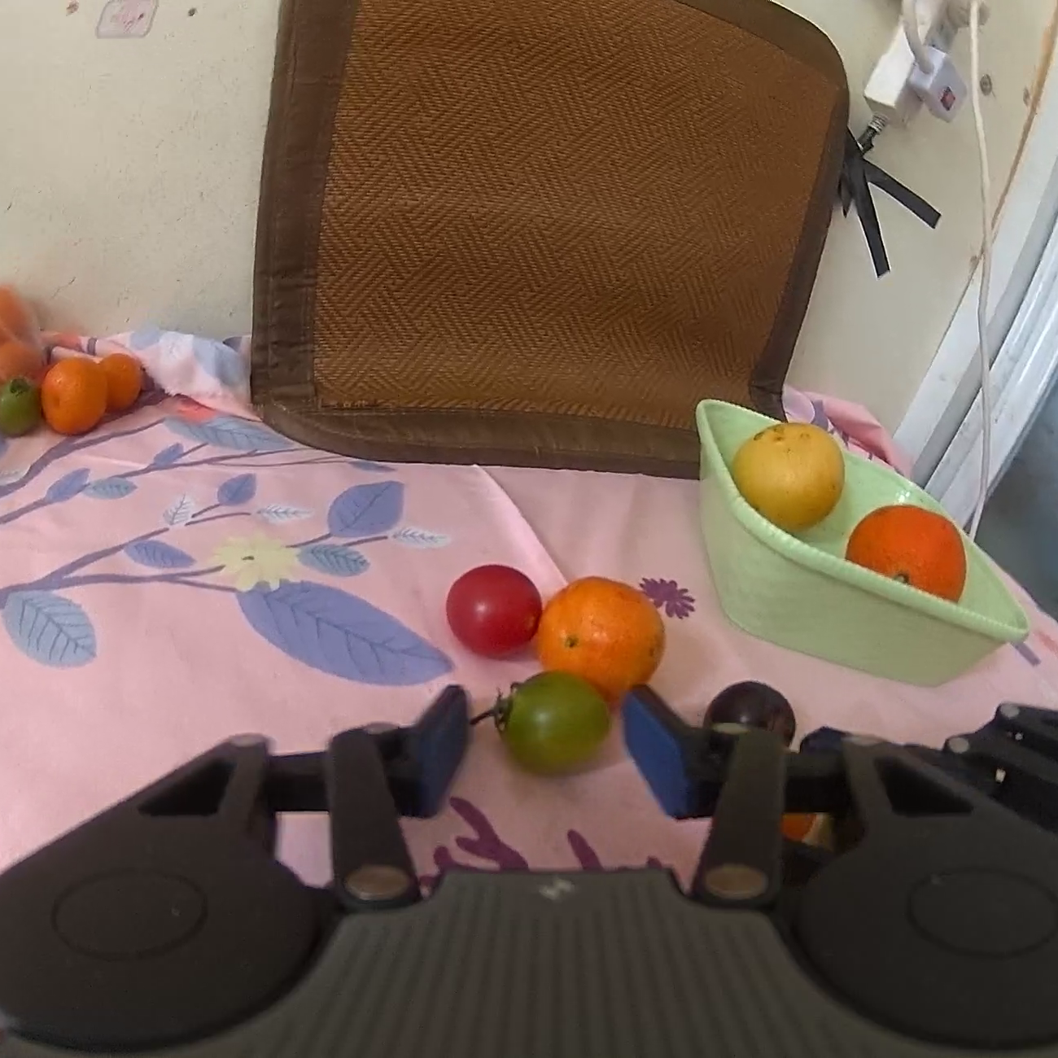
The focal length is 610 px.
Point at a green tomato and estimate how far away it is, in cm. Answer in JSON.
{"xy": [556, 721], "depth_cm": 15.2}
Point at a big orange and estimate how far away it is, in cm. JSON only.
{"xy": [906, 550], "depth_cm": 24.4}
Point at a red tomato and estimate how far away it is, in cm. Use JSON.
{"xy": [493, 611], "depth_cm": 18.1}
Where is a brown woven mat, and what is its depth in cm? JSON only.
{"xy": [542, 220], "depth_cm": 31.5}
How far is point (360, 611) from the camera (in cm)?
19.1
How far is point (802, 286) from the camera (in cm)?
40.6
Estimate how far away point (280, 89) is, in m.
0.218
